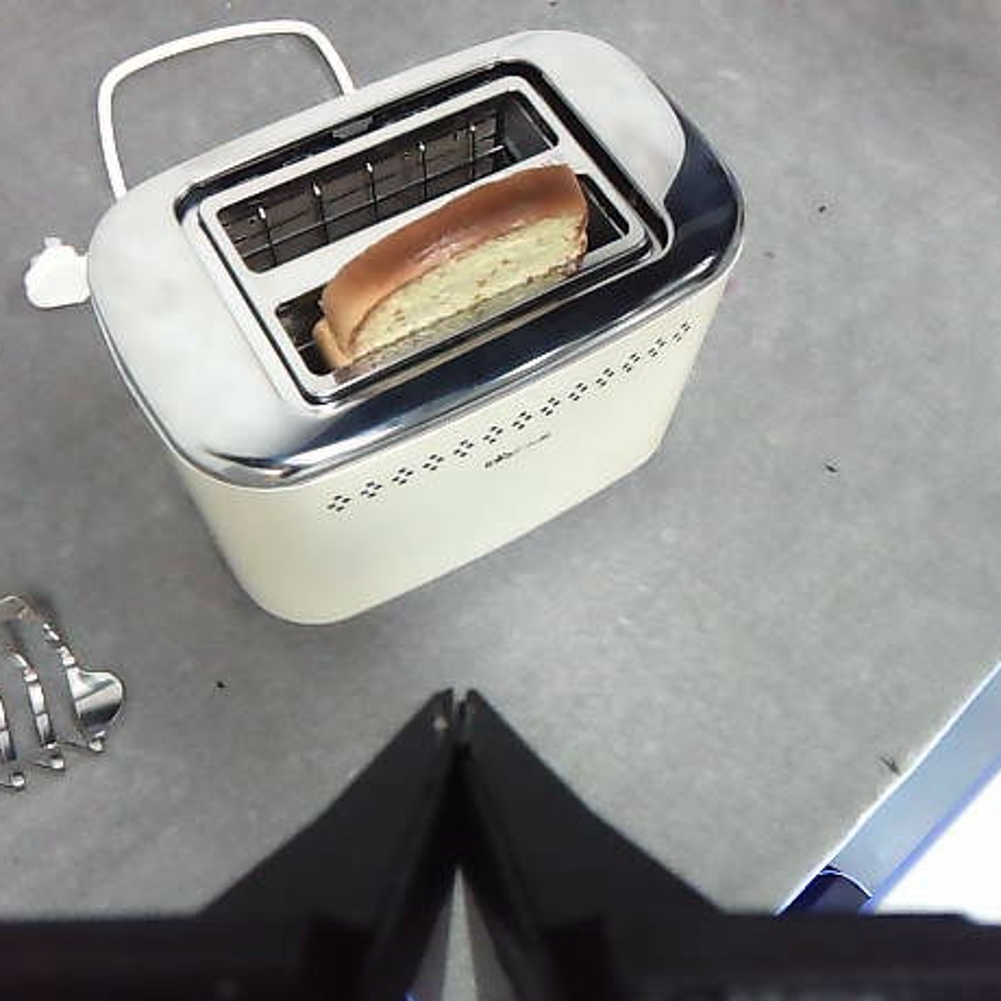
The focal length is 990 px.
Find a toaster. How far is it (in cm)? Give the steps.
Position in the image: (349, 484)
Opposite edges: (164, 442), (722, 163)
Size in pixels = √((722 − 164)² + (442 − 163)²) = 624 px
Physical size ≈ 25.0 cm
Distance from the camera = focal length × physical size ÷ size in pixels = 990 × 25.0 ÷ 624 = 39.7 cm
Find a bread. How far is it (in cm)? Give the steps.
Position in the image: (510, 238)
Opposite edges: (313, 337), (584, 201)
Size in pixels = √((584 − 313)² + (337 − 201)²) = 303 px
Physical size ≈ 10.8 cm
Distance from the camera = focal length × physical size ÷ size in pixels = 990 × 10.8 ÷ 303 = 35.3 cm
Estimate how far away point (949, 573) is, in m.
0.529
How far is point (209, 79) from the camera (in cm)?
66.9
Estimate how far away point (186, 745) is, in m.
0.482
